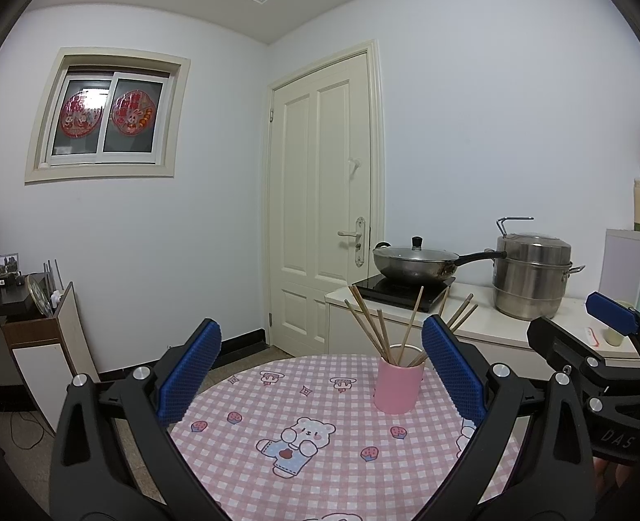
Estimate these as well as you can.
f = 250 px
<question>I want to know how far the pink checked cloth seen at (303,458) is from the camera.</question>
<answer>By my estimate, the pink checked cloth seen at (303,458) is 0.9 ft from the camera.</answer>
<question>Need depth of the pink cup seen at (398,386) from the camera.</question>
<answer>Relative to the camera, the pink cup seen at (398,386) sits at a depth of 1.2 ft.</answer>
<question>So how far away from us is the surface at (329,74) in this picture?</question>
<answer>The image puts the surface at (329,74) at a depth of 4.2 ft.</answer>
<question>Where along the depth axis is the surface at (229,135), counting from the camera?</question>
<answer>Seen from the camera, the surface at (229,135) lies at a depth of 5.0 ft.</answer>
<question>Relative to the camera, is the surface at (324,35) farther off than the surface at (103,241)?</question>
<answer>Yep.</answer>
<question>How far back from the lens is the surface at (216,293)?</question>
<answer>The z-distance from the camera to the surface at (216,293) is 5.4 ft.</answer>
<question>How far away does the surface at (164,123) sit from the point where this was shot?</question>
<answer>The estimated depth of the surface at (164,123) from the camera is 4.0 ft.</answer>
